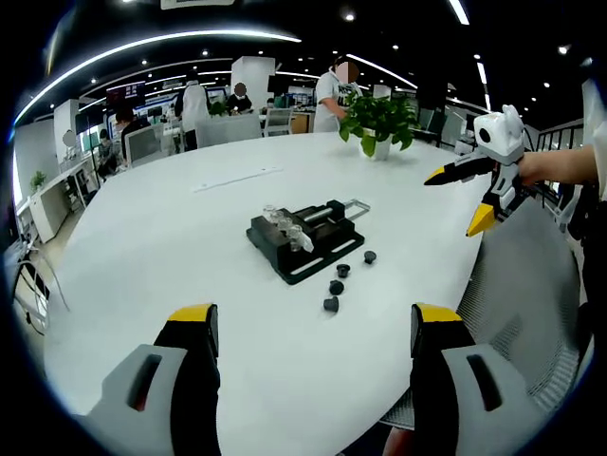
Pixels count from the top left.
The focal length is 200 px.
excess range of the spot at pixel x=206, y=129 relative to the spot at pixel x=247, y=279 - 86 cm
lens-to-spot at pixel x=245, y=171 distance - 60 cm
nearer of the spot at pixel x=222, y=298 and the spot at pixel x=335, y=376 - The spot at pixel x=335, y=376
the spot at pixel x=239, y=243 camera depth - 31 cm
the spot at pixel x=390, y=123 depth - 66 cm
